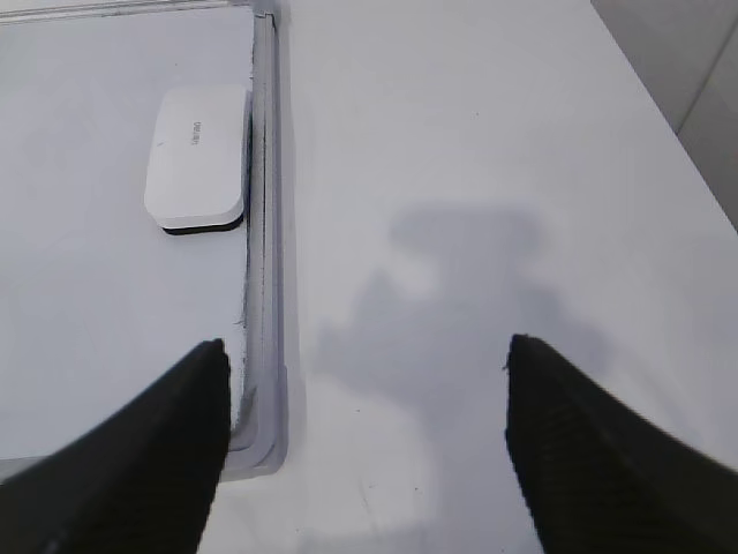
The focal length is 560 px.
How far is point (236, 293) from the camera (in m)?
0.351
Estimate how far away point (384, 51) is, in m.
0.514
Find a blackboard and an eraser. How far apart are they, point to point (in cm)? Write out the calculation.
Blackboard: at (263, 444), depth ~ 28.9 cm
Eraser: at (198, 159), depth ~ 37.6 cm
Difference across the image ~ 17.0 cm
Depth difference = 37.6 - 28.9 = 8.7 cm
Total distance = sqrt(difference across the image**2 + depth difference**2) = sqrt(17.0**2 + 8.7**2) = 19.1 cm
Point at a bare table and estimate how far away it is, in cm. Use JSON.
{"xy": [486, 174], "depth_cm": 42.1}
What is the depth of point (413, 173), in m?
0.424
